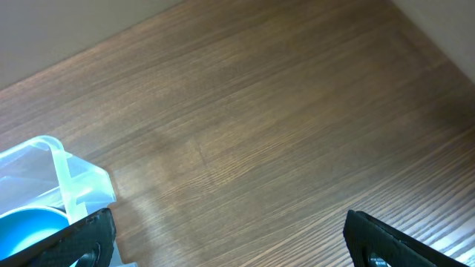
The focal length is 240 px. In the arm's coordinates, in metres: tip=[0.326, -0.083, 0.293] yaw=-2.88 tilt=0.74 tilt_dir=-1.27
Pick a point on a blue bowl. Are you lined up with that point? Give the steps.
Blue bowl: pixel (30, 222)
Where the gripper would land if lowered vertically: (242, 212)
Error right in the picture: about -0.312 m
Error up in the picture: about -0.019 m
Picture right, in the arm's axes = (cos(yaw), sin(yaw)) = (cos(-2.88), sin(-2.88)) = (-0.966, -0.259)
Picture up, in the arm's axes = (-sin(yaw), cos(yaw)) = (0.259, -0.966)
Move = error right * picture right + error up * picture up = -0.312 * (-0.966, -0.259) + (-0.019) * (0.259, -0.966) = (0.296, 0.099) m
Goal = tip + move = (0.326, -0.083) + (0.296, 0.099) = (0.622, 0.016) m
Length of the move = sqrt(0.296^2 + 0.099^2) = 0.312 m
Lined up (within 0.02 m)? 0.312 >= 0.02, so no
